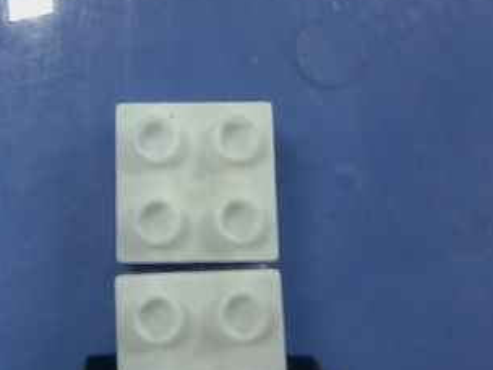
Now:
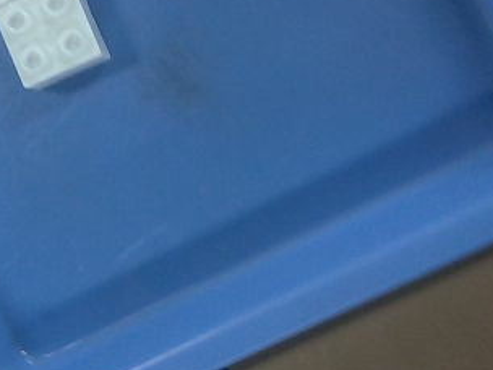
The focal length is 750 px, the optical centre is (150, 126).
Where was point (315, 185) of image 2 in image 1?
out of view
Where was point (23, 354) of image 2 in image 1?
out of view
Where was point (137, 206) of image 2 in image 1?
out of view
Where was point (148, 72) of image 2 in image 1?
out of view
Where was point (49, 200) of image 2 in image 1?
out of view
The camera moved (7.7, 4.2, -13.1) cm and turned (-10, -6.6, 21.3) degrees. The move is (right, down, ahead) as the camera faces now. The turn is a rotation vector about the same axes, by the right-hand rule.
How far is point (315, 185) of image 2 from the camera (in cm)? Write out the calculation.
Same point in image 1: out of view, so can't triangulate
Depth by eye ≈ 28.4 cm
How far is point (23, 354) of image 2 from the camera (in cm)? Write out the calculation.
Same point in image 1: out of view, so can't triangulate
Depth by eye ≈ 29.7 cm
